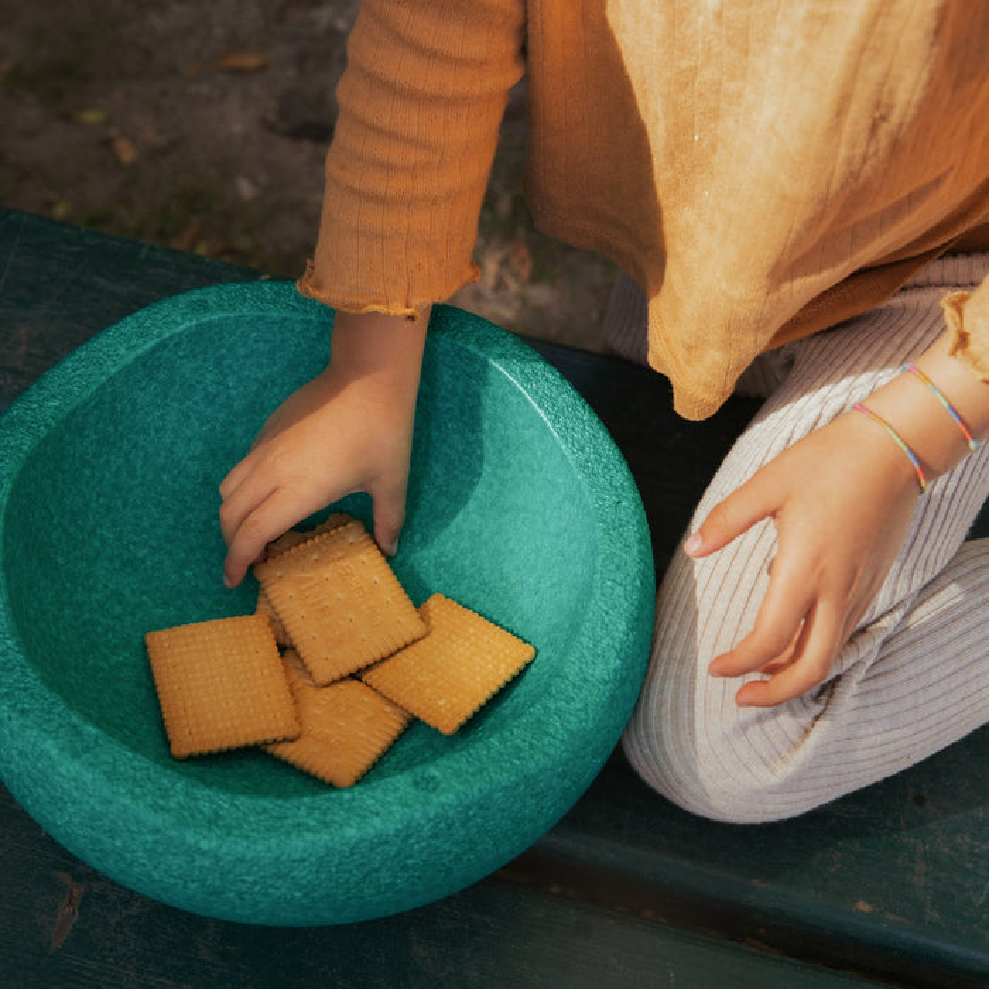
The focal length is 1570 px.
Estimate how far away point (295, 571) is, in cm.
66.1
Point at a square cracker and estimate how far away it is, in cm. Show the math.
Position in the image: (449, 666)
Edges: (385, 695), (516, 636)
Span in the image = √((516 - 385)² + (695 - 636)²) = 144 px
Real span ≈ 5.9 cm
Depth = focal length · real span / span in the image = 1570 · 5.9 / 144 = 64.3 cm
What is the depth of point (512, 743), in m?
0.56
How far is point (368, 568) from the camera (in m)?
0.67
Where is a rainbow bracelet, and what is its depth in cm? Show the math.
Position in the image: (897, 442)
Edges: (859, 401), (926, 489)
Span in the image = √((926 - 859)² + (489 - 401)²) = 111 px
Real span ≈ 4.2 cm
Depth = focal length · real span / span in the image = 1570 · 4.2 / 111 = 59.4 cm
